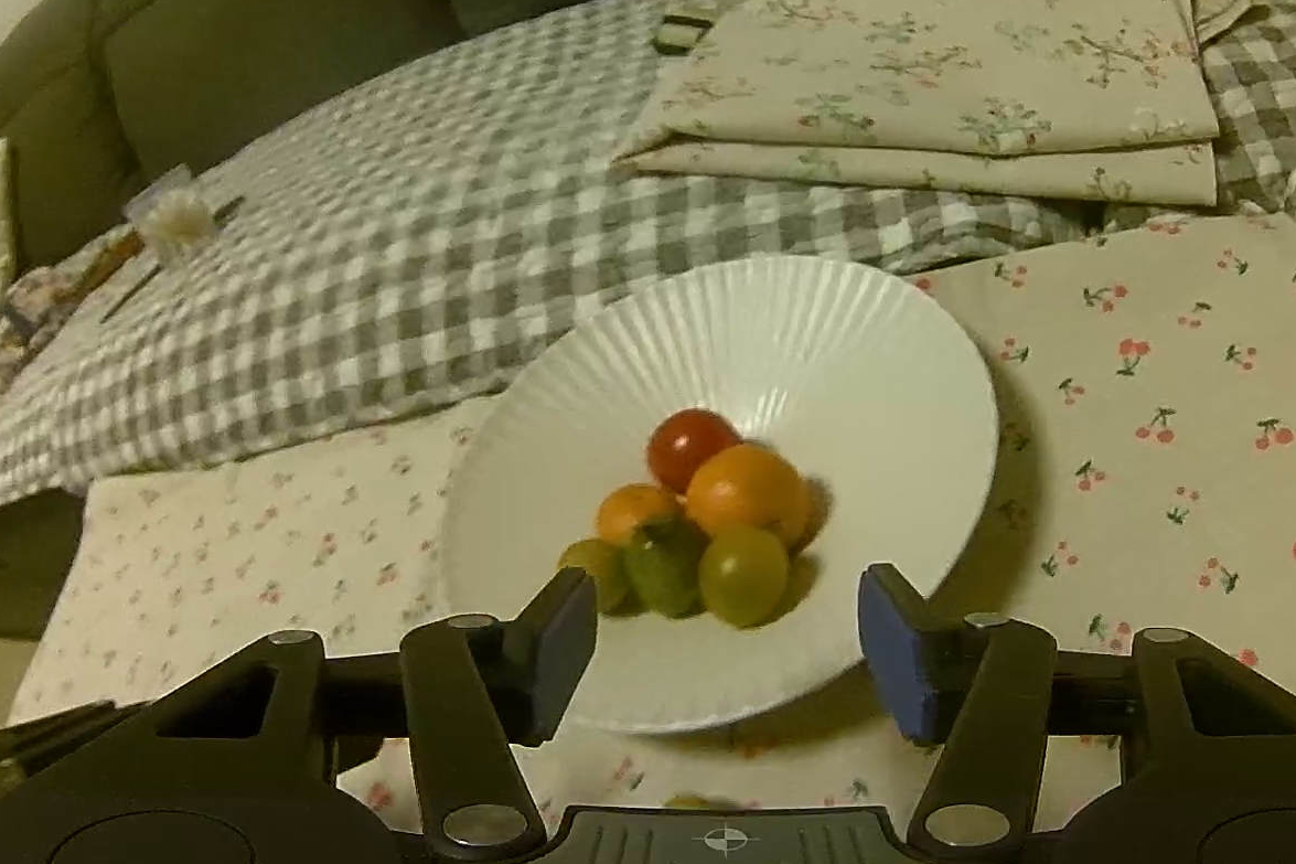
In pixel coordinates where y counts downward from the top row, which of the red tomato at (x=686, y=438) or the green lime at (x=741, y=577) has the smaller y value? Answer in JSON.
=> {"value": "the red tomato"}
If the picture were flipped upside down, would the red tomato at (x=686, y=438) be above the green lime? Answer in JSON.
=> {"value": "no"}
